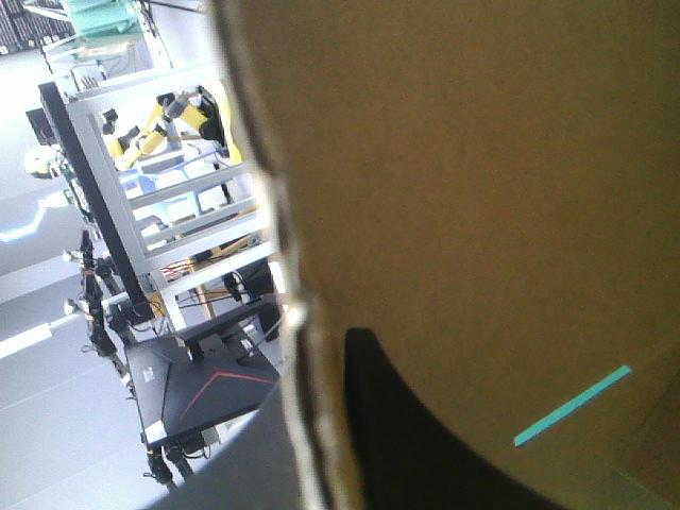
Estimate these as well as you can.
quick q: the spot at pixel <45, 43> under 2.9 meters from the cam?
no
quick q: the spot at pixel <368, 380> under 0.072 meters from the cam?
no
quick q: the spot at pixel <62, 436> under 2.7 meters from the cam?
no
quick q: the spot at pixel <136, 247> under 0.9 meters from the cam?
no
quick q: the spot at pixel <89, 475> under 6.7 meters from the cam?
yes
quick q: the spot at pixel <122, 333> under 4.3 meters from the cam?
yes
